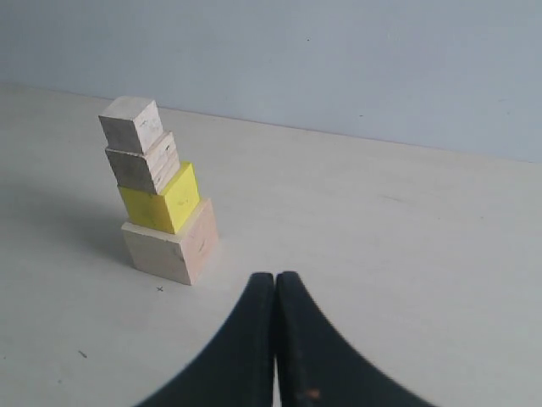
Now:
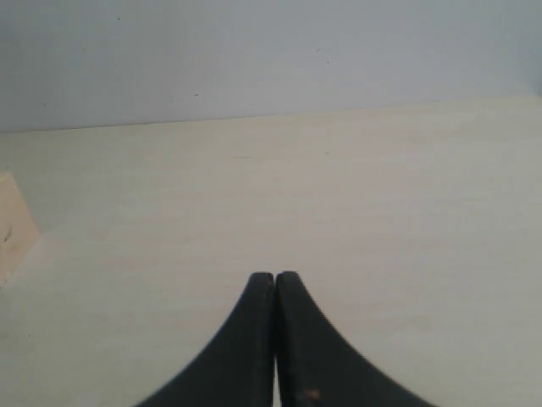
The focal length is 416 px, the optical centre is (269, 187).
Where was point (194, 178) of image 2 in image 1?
[345, 212]
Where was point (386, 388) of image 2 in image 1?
on the gripper
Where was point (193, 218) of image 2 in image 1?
[340, 260]
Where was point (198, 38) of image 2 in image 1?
[377, 69]
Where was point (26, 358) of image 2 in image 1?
hidden
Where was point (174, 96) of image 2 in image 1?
[339, 112]
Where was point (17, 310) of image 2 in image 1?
[203, 311]
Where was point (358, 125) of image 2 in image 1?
[522, 185]
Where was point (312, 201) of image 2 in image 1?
[454, 275]
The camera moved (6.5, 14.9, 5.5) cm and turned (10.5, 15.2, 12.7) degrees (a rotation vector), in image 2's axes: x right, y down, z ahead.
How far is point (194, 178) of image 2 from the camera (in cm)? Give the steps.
In image 1: (345, 212)
Lens distortion: small
Corrected for the turn = (345, 212) rotated by (-10.5, -15.2, -12.7) degrees = (247, 284)
Shift in y = 284 - 178 = 106 px
Pixels from centre = 284 - 187 = 97 px
Depth = (focal length * move down - pixels from centre * move ahead) / shift = (416 * 14.9 - 97 * 5.5) / 106 = (6198.4 - 533.5) / 106 = 5664.9 / 106 = 53.4 cm
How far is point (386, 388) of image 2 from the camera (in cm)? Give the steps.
In image 1: it moves with the camera, so can't triangulate
Depth by eye ~ 6.5 cm
